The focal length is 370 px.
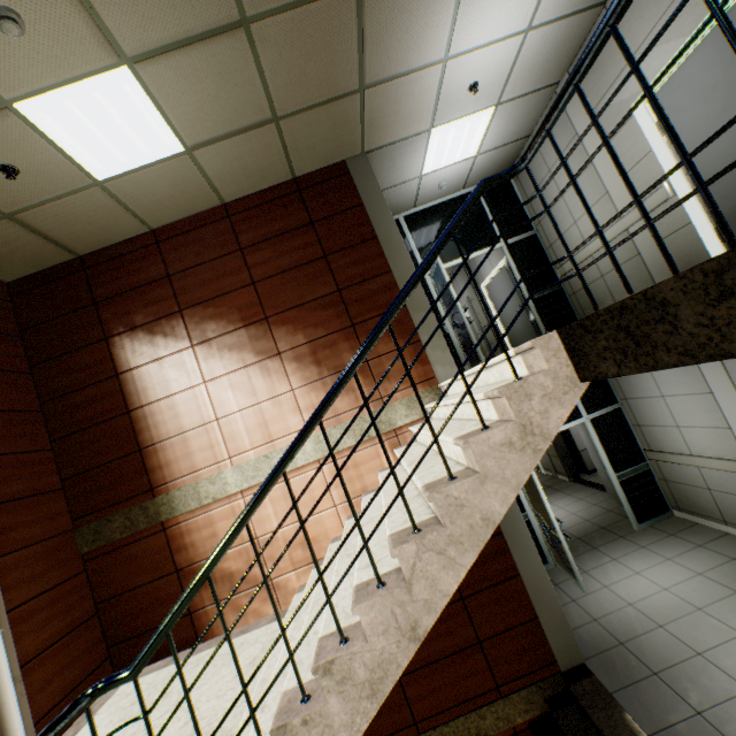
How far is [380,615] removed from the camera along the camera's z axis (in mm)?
1769

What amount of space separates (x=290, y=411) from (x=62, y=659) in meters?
3.32

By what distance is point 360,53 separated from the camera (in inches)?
144

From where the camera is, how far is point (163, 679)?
3752 millimetres

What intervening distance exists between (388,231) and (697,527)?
21.4ft

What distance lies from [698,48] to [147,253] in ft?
21.1

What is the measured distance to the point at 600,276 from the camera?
585 centimetres

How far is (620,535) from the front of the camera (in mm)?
6301

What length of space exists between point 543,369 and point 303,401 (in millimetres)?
3181

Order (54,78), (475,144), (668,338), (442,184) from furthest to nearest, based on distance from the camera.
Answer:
1. (442,184)
2. (475,144)
3. (54,78)
4. (668,338)

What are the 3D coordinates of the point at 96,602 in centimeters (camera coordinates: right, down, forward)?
(-318, 274, 430)

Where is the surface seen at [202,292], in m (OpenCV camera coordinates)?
(-2.15, -0.98, 4.79)

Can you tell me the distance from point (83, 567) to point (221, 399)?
248 centimetres

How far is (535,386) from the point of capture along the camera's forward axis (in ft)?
6.26

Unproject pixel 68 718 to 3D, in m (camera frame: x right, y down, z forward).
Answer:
(-1.33, 1.55, 1.63)

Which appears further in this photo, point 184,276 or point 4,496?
point 184,276

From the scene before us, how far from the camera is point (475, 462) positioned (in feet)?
6.17

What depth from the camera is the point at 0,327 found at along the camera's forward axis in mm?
4473

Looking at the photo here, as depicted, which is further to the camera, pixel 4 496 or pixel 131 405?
pixel 131 405

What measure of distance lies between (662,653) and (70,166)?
785 cm

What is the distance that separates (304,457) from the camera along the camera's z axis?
448 centimetres

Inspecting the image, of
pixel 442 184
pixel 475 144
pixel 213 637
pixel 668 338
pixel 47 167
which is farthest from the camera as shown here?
pixel 442 184

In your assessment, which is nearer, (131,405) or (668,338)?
(668,338)
